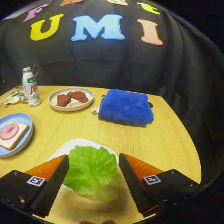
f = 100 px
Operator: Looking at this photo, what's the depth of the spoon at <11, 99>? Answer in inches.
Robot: 14.1 in.
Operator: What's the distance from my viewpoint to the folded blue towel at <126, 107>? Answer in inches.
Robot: 13.0 in.
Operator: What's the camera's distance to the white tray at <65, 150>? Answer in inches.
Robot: 8.0 in.
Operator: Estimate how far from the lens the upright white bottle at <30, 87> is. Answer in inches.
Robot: 12.4 in.
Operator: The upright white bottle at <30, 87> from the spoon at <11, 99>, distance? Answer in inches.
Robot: 9.3 in.
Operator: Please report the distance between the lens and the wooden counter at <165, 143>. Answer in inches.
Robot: 10.8 in.
